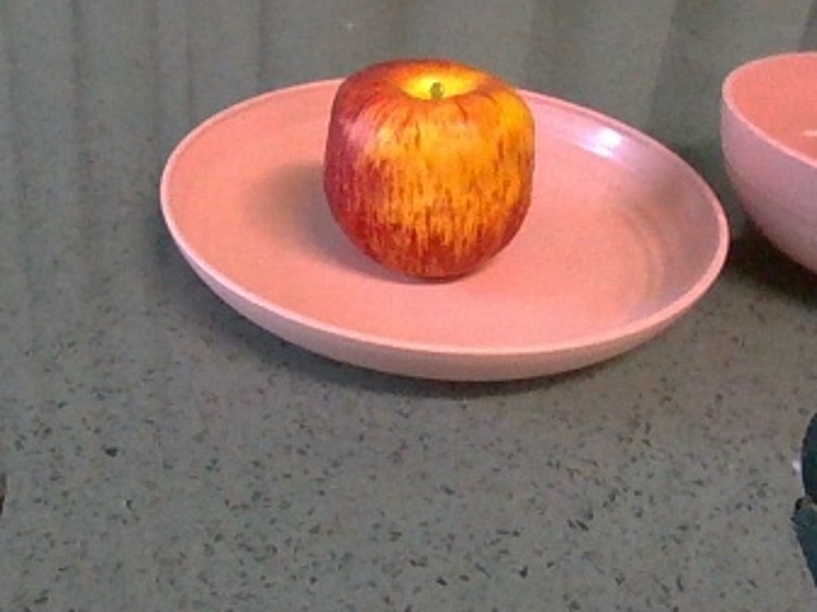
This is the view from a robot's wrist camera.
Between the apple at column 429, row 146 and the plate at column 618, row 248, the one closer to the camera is the apple.
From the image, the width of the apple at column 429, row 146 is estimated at 6.6cm.
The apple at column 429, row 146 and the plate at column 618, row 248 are 9.9cm apart.
